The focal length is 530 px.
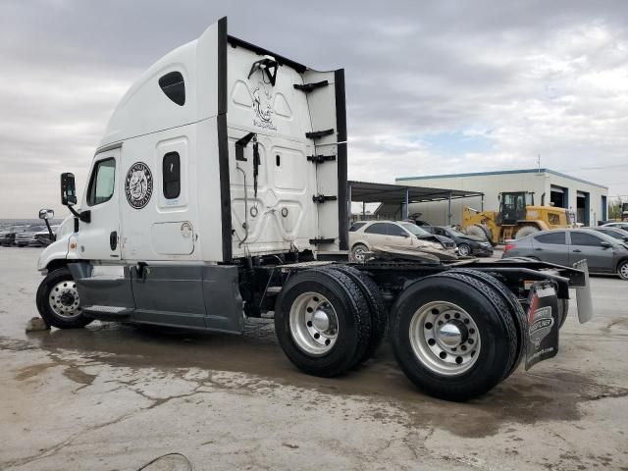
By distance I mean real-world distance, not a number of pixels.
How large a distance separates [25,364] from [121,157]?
280 centimetres

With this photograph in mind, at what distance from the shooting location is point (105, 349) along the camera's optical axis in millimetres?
6754

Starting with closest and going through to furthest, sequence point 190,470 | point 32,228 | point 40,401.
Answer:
point 190,470
point 40,401
point 32,228

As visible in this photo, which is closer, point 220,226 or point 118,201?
point 220,226

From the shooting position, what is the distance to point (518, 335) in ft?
14.1

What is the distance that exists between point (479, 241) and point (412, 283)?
19.1m

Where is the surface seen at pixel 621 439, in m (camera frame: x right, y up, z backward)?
(2.14, -1.42, -3.70)

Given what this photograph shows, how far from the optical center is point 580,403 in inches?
176

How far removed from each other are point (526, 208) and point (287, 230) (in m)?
24.2

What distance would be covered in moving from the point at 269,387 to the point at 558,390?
2.66m

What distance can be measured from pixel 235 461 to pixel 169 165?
405cm

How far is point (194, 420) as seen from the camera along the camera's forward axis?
4137 millimetres

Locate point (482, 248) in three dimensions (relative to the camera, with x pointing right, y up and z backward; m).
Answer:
(7.08, -0.56, -22.36)

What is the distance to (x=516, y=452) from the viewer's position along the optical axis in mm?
3500

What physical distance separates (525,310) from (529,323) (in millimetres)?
190

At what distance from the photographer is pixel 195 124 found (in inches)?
241

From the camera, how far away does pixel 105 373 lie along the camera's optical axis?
5598mm

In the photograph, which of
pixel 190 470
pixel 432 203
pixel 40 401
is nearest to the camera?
pixel 190 470

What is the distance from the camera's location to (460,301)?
439 cm

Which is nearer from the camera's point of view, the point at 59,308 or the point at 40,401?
the point at 40,401

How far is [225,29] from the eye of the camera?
18.7ft

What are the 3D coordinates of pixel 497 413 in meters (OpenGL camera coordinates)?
(1.47, -1.43, -4.26)

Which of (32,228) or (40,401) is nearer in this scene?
(40,401)
